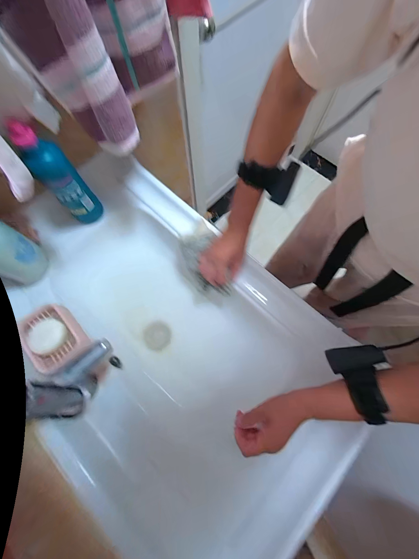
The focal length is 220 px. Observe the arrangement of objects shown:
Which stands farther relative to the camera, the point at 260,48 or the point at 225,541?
the point at 260,48

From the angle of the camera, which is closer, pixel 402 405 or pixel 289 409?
pixel 402 405

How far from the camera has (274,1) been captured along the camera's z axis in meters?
0.775

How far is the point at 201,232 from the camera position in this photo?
47.9 centimetres

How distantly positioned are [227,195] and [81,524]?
153.0 cm

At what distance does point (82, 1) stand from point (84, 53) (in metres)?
0.042

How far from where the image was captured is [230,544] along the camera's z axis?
13.24 inches

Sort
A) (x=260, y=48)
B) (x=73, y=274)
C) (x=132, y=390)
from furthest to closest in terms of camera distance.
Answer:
(x=260, y=48), (x=73, y=274), (x=132, y=390)

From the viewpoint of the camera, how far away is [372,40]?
0.593ft

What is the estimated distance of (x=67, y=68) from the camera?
1.014ft

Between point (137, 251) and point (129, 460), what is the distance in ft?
1.511

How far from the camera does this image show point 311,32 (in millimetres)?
189

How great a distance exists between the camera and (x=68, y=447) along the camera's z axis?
374mm

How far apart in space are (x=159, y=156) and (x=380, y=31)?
62.7 centimetres

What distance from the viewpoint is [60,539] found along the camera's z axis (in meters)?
0.278

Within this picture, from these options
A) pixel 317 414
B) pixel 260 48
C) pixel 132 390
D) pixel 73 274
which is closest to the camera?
pixel 317 414

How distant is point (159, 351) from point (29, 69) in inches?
21.40

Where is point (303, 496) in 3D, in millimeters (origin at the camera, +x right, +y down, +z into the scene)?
(147, 339, 345)

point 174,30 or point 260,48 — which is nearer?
point 174,30

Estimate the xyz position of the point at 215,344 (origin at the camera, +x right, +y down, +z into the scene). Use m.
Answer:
(0.017, 0.168, 0.569)

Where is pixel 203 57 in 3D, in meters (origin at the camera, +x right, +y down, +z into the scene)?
(-0.022, -0.794, 0.791)

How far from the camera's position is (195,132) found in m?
1.063

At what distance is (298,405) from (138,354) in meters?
0.375
